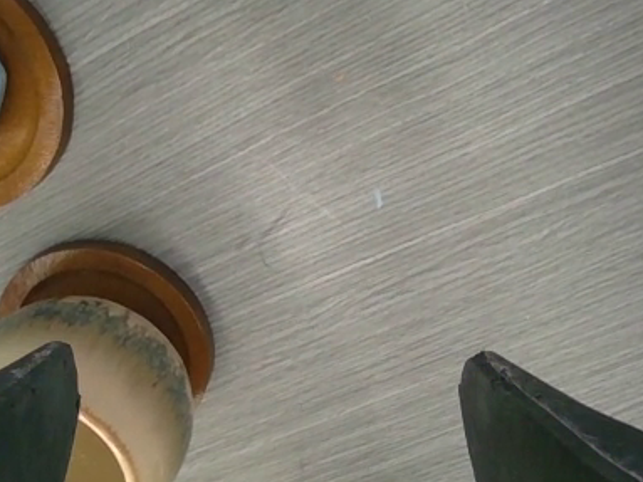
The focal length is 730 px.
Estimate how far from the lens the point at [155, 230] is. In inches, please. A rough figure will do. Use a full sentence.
From the lens, the point at [155, 230] is about 13 inches away.
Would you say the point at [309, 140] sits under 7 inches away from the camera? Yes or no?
No.
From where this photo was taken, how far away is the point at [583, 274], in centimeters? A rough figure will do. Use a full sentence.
From the lens, the point at [583, 274] is about 32 centimeters away.
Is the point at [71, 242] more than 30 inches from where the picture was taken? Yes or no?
No.
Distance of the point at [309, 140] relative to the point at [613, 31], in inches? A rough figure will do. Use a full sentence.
Measured point to point, the point at [613, 31] and the point at [309, 140] are 5 inches apart.
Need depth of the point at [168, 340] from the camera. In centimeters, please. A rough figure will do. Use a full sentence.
The point at [168, 340] is at a depth of 34 centimeters.
